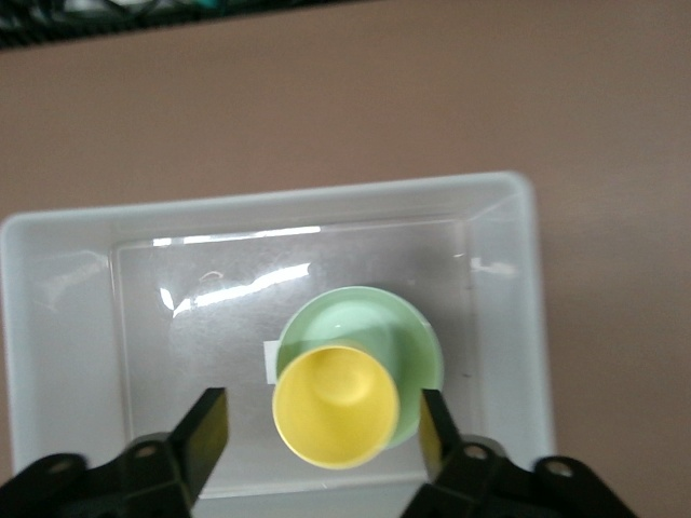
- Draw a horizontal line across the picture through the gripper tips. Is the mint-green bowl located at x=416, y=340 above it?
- Yep.
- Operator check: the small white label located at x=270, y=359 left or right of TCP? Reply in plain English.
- In the photo, the small white label located at x=270, y=359 is found to the left of the gripper.
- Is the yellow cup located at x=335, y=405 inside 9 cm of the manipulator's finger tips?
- Nope.
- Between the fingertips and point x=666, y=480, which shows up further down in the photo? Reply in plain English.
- Point x=666, y=480 is further down in the photo.
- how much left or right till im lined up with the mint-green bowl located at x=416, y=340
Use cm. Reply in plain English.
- Laterally, the mint-green bowl located at x=416, y=340 lies away from the gripper tips by 6.3 cm to the right.
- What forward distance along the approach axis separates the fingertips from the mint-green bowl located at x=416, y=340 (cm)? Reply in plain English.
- The mint-green bowl located at x=416, y=340 lies ahead of the gripper tips, along the gripper axis, by 16.4 cm.
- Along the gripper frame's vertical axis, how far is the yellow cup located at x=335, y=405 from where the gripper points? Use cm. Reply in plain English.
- The gripper's vertical error to the yellow cup located at x=335, y=405, expressed in its own frame, is 5.1 cm down.
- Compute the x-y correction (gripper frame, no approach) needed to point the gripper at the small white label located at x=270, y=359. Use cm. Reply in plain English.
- To center the small white label located at x=270, y=359 on the tool axis, the gripper moves 5.5 cm to the left and 3.3 cm down.
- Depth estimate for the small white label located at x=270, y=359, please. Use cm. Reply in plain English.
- The small white label located at x=270, y=359 appears at a camera distance of 34.6 cm.
